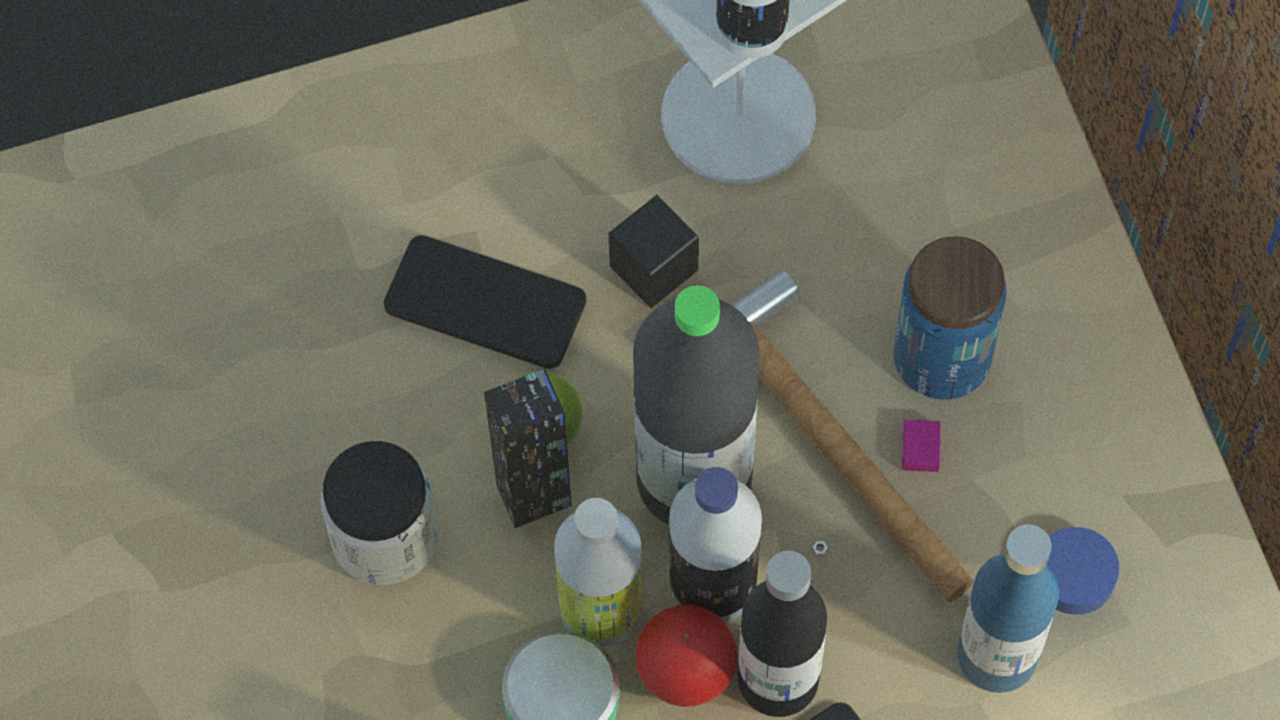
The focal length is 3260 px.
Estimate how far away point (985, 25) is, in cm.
262.3
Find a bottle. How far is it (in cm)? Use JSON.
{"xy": [599, 573], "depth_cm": 228.8}
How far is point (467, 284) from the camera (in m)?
2.53
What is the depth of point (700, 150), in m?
2.57
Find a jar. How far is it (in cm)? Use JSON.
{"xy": [949, 317], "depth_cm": 236.3}
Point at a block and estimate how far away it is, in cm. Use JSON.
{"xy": [921, 445], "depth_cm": 246.2}
